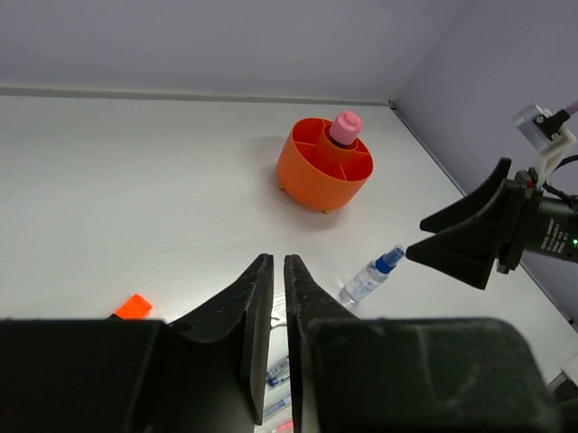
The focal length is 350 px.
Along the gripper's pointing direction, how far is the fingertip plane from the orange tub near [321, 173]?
Approximately 30.5 centimetres.
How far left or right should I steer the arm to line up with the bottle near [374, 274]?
About 11.5 centimetres to the right.
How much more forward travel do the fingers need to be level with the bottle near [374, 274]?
About 15.5 centimetres, forward only.
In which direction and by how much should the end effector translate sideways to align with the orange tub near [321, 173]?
Best guess: 5.2 centimetres to the right.
